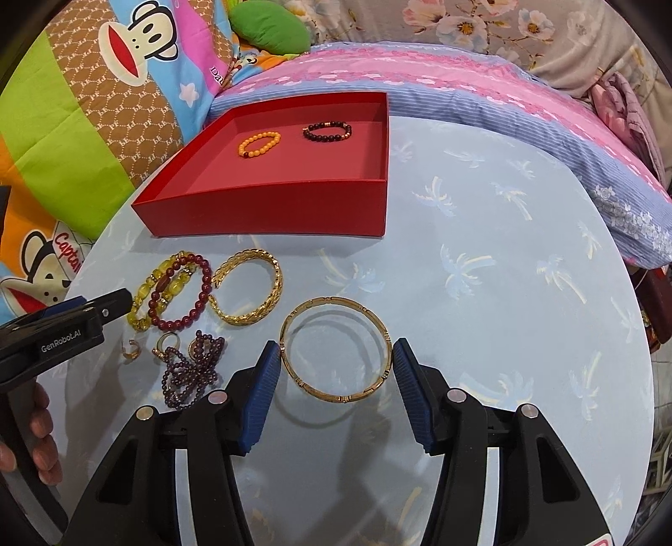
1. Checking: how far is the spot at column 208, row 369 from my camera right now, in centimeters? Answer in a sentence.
Seen from the camera, the spot at column 208, row 369 lies at a depth of 14.1 centimeters.
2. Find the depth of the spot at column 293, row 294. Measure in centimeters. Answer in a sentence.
In this image, the depth of the spot at column 293, row 294 is roughly 17.0 centimeters.
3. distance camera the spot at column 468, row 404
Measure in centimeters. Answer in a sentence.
The estimated depth of the spot at column 468, row 404 from the camera is 7.0 centimeters.
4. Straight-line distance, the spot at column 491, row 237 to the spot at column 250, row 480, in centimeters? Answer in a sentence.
The distance from the spot at column 491, row 237 to the spot at column 250, row 480 is 23.5 centimeters.
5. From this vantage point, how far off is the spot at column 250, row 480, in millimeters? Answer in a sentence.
The camera sees the spot at column 250, row 480 at a depth of 107 millimeters.
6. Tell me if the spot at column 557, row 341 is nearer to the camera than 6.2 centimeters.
No
